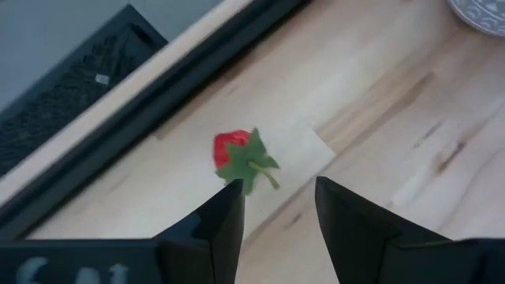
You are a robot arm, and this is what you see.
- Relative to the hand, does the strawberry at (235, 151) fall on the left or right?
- Confirmed: left.
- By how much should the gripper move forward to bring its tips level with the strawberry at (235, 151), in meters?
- The strawberry at (235, 151): 0.055 m.
